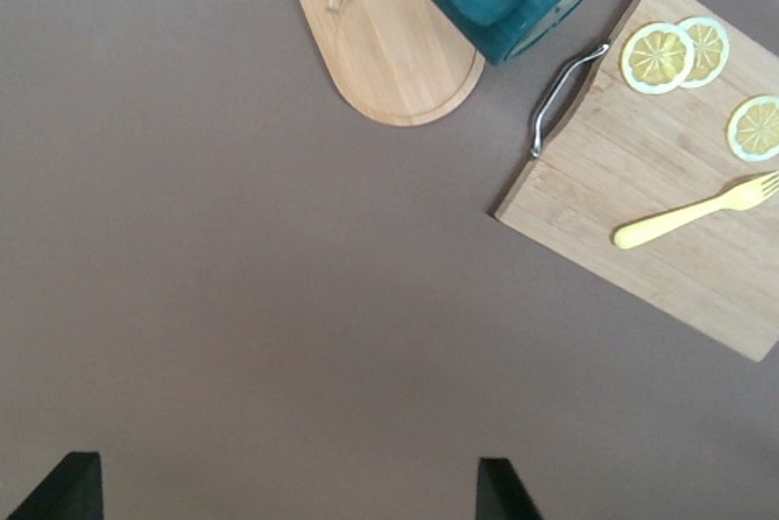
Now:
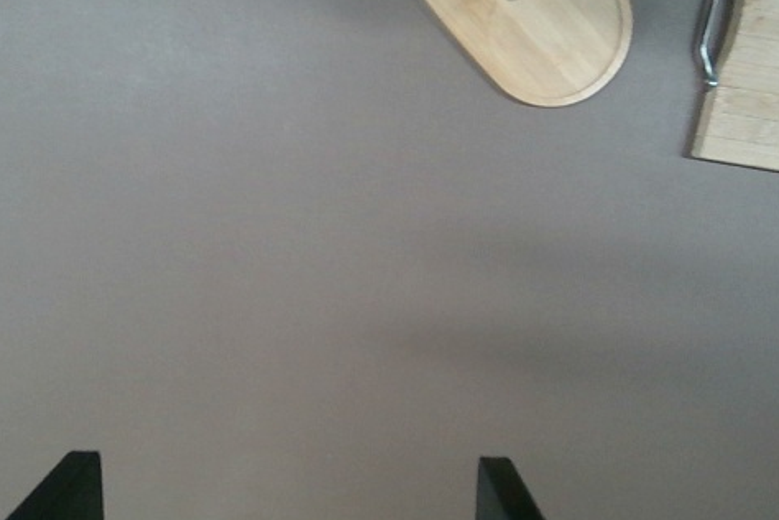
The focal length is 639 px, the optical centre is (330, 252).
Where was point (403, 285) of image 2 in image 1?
[178, 246]
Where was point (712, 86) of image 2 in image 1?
[534, 157]
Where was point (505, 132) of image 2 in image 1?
[326, 130]
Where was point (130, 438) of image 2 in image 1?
out of view
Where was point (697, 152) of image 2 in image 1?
[499, 214]
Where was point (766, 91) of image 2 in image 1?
[578, 180]
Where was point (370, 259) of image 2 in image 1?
[152, 210]
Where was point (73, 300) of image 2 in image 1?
out of view
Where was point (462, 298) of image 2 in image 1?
[234, 278]
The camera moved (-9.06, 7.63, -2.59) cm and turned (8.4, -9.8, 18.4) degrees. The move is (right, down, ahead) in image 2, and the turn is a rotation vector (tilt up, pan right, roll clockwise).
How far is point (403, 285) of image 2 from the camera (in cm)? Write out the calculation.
Same point in image 1: (178, 246)
Lens distortion: small
Corrected for the turn = (178, 246) rotated by (-8.4, 9.8, -18.4) degrees = (308, 369)
Parallax in x = 308 - 403 = -95 px
Pixels from centre = 308 - 330 = -22 px
Depth = (focal length * move right - pixels from centre * move ahead) / parallax = (639 * (-9.06) - (-22) * (-2.59)) / (-95) = (-5789.34 - 56.98) / (-95) = -5846.32 / (-95) = 61.5 cm
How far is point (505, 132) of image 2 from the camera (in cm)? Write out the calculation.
Same point in image 1: (326, 130)
Lens distortion: small
Corrected for the turn = (326, 130) rotated by (-8.4, 9.8, -18.4) degrees = (410, 213)
Parallax in x = 410 - 505 = -95 px
Pixels from centre = 410 - 330 = 80 px
Depth = (focal length * move right - pixels from centre * move ahead) / parallax = (639 * (-9.06) - 80 * (-2.59)) / (-95) = (-5789.34 - (-207.2)) / (-95) = -5582.14 / (-95) = 58.8 cm
